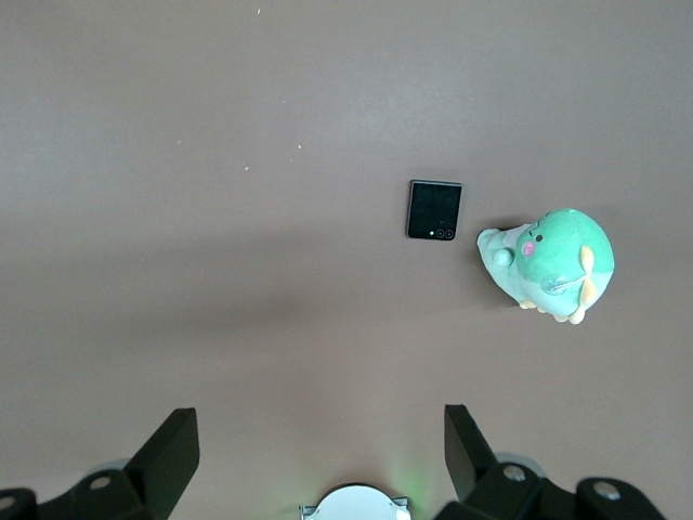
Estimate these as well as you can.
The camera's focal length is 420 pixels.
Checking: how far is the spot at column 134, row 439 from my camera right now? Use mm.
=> 683 millimetres or so.
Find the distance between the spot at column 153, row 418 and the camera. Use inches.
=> That's 26.6 inches.
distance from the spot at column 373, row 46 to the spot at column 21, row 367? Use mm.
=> Roughly 716 millimetres.
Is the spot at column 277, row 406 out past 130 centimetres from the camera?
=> no
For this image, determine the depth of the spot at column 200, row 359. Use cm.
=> Maybe 65.4 centimetres.
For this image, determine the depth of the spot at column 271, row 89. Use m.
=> Looks like 0.568 metres.
